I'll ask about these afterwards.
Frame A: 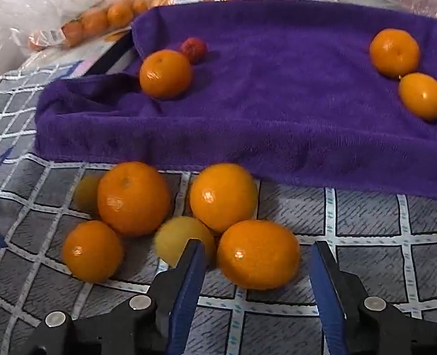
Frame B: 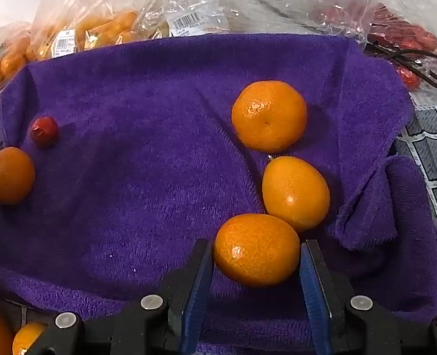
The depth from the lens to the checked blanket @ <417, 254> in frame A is 12 centimetres.
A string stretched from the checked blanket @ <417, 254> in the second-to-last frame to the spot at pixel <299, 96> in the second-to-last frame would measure 14 centimetres.
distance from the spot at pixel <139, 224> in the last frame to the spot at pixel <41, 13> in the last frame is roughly 33 centimetres
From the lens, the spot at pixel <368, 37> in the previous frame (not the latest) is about 24 centimetres away.
